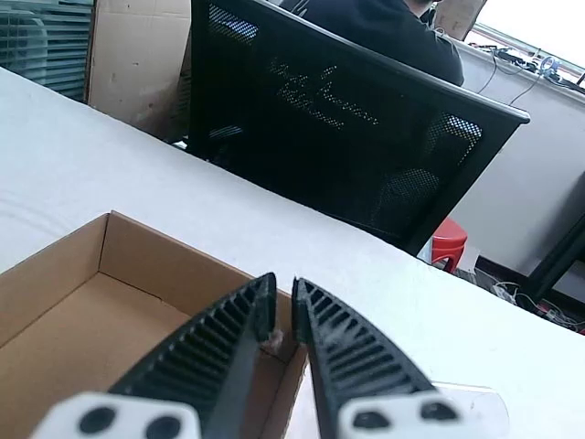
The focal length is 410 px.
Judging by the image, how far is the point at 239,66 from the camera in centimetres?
57.8

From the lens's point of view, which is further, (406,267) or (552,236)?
(552,236)

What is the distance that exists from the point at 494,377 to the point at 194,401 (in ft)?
1.101

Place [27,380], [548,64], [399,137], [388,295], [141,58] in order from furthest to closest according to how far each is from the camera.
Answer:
1. [548,64]
2. [141,58]
3. [399,137]
4. [388,295]
5. [27,380]

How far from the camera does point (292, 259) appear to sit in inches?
15.71

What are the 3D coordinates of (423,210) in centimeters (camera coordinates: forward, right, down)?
(59.4, 19.6, -0.5)

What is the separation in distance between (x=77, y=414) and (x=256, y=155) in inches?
23.01

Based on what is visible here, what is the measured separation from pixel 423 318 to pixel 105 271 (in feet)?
0.901

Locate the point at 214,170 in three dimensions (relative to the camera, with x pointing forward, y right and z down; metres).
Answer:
(0.508, -0.089, -0.054)

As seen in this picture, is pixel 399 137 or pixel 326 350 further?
pixel 399 137

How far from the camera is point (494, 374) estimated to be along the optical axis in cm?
34.3

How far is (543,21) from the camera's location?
1.605m

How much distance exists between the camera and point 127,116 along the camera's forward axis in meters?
1.105

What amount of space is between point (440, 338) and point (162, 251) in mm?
247

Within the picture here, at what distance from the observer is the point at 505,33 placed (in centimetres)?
166.7

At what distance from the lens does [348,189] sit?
0.616 m

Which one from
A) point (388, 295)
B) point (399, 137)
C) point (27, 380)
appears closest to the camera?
point (27, 380)

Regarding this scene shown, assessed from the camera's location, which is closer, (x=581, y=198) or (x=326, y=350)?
(x=326, y=350)

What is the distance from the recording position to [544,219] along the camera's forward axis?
1.707 meters

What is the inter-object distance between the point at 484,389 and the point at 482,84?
61.02 inches

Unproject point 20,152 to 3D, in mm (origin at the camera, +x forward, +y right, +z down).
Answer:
(419, -267, -63)

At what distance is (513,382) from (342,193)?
0.345m

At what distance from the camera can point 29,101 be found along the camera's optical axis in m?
0.515
